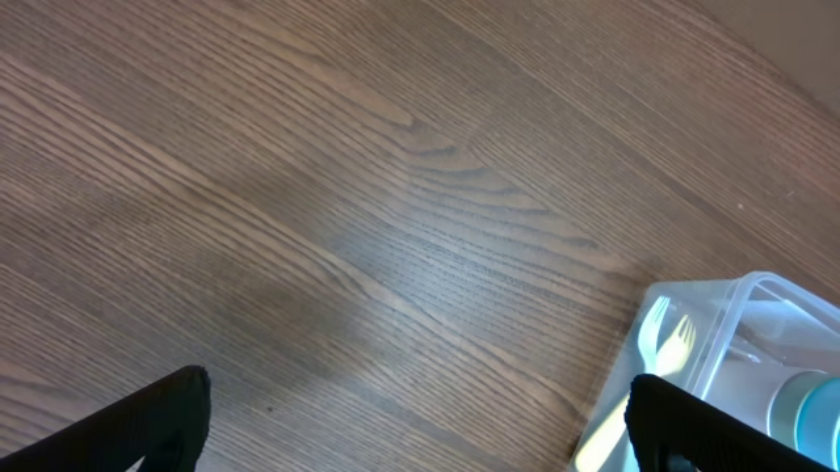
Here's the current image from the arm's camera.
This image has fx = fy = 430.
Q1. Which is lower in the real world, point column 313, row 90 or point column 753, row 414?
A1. point column 313, row 90

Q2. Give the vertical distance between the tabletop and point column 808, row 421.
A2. roughly 0.110 m

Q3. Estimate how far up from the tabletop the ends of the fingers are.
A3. roughly 0.223 m

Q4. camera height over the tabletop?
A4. roughly 0.318 m

